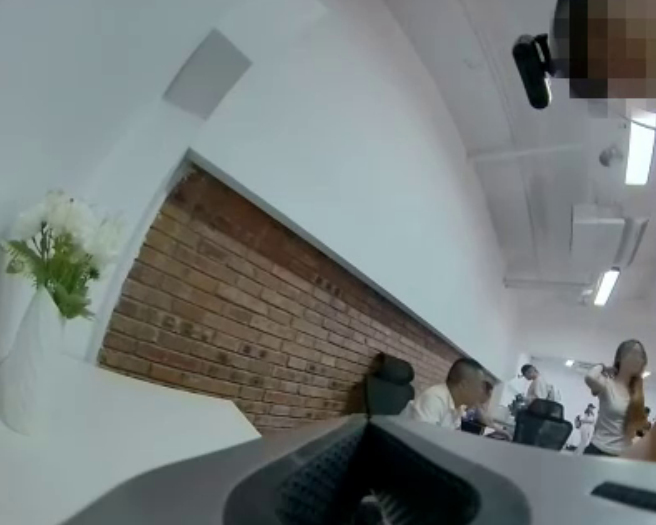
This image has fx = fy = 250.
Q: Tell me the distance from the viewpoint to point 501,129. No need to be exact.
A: 170 centimetres
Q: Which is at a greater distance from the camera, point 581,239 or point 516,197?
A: point 516,197
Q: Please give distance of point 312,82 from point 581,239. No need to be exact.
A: 264 centimetres
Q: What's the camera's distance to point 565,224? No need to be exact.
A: 224 centimetres
